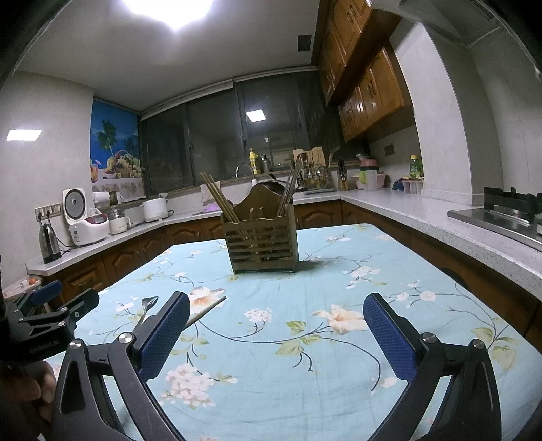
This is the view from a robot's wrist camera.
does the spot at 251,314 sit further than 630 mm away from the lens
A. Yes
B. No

B

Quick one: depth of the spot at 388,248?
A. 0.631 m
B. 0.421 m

B

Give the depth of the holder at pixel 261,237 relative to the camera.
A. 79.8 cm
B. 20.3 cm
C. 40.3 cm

C

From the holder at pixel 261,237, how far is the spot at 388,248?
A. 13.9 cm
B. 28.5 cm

B

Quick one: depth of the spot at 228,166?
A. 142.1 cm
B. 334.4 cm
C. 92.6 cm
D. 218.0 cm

D

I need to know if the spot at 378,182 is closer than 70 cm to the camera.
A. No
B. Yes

A

